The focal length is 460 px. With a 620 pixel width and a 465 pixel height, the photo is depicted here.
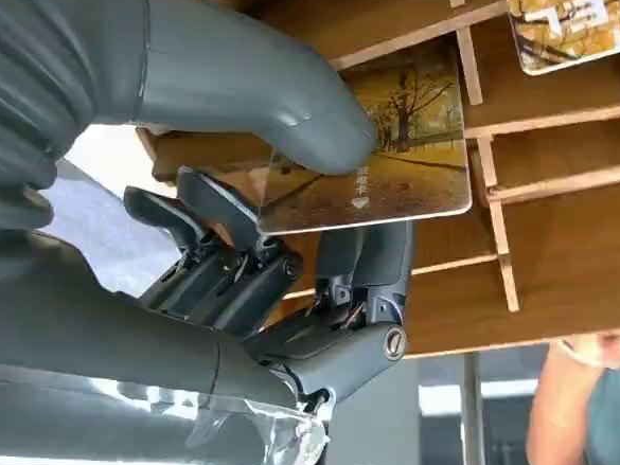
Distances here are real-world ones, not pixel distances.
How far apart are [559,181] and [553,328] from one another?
58 millimetres

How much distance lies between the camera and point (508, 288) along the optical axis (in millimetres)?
163

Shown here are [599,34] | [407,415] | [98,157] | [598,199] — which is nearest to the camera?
[599,34]

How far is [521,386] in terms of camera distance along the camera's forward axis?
2.931m

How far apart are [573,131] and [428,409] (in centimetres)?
333.8

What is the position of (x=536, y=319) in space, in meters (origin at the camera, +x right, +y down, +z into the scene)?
(0.085, 0.033, 0.163)

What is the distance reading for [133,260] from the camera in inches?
82.24

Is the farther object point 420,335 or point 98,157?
point 98,157

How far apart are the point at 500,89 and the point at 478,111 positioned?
0.010 metres

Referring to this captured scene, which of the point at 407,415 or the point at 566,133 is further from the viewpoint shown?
the point at 407,415

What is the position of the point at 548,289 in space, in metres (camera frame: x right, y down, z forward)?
(0.091, 0.022, 0.165)

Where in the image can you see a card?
(381, 161)

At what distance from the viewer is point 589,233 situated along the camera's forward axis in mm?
166

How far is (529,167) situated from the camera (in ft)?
0.455

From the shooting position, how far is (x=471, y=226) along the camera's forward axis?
0.168m

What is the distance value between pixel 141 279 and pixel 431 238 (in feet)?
7.271

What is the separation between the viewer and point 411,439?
944mm

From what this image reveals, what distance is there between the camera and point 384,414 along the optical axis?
3.259 feet
